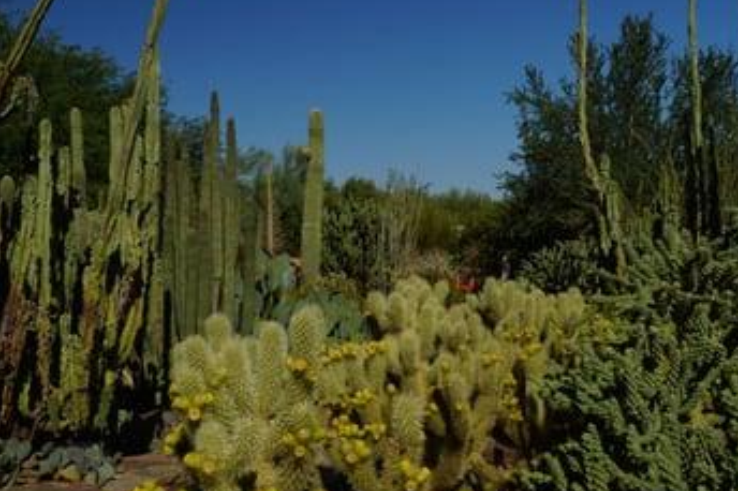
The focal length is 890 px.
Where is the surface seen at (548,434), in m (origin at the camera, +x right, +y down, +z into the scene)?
(0.51, 0.53, 2.52)

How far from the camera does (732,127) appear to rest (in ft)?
33.2

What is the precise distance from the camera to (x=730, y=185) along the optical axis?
16.5 feet

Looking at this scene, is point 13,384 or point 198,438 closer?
point 198,438

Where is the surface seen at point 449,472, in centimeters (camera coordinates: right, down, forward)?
(24, 67, 262)

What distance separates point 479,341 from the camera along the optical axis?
3.10 metres

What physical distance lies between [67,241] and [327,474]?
1854 millimetres

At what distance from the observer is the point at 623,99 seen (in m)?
14.3

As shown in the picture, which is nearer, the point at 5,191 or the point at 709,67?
the point at 5,191

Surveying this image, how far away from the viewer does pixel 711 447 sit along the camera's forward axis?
1817 mm

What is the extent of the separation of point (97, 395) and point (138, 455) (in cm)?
52

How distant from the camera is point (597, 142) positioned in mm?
14047

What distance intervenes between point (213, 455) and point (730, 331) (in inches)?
53.4

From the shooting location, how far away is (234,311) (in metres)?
5.29

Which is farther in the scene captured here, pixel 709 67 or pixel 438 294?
pixel 709 67

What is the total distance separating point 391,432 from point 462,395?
9.1 inches

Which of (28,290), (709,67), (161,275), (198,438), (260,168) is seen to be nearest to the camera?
(198,438)

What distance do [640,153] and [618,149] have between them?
1.52ft

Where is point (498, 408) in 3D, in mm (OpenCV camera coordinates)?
(411, 516, 2824)

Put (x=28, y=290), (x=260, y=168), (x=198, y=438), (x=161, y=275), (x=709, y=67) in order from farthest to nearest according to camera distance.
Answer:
(x=260, y=168), (x=709, y=67), (x=161, y=275), (x=28, y=290), (x=198, y=438)

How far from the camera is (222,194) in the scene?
5.29m

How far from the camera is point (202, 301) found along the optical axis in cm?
503

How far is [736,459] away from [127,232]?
126 inches
